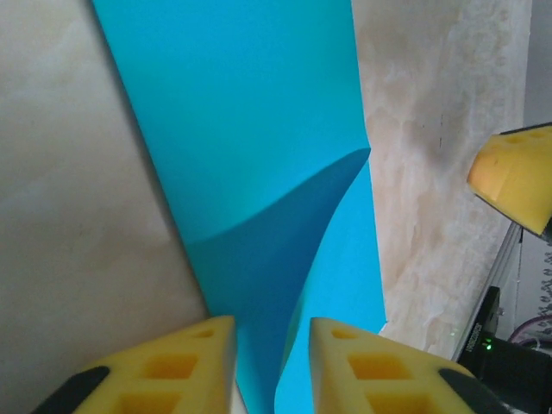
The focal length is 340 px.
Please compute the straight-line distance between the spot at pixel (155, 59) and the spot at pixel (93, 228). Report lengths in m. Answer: Approx. 0.039 metres.
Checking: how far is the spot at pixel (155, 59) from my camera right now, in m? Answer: Approx. 0.074 metres.
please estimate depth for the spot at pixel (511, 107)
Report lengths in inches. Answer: Approx. 14.9 inches.
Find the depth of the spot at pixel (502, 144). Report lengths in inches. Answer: Approx. 6.6 inches.
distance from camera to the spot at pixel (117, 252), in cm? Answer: Approx. 7.4 centimetres.
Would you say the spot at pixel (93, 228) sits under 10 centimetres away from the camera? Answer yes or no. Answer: Yes.
